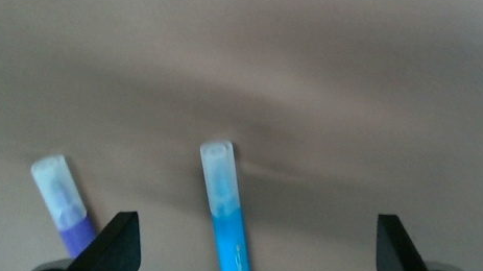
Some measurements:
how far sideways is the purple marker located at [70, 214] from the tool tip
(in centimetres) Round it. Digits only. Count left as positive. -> +10
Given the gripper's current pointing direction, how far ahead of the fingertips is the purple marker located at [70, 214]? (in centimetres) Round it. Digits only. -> 4
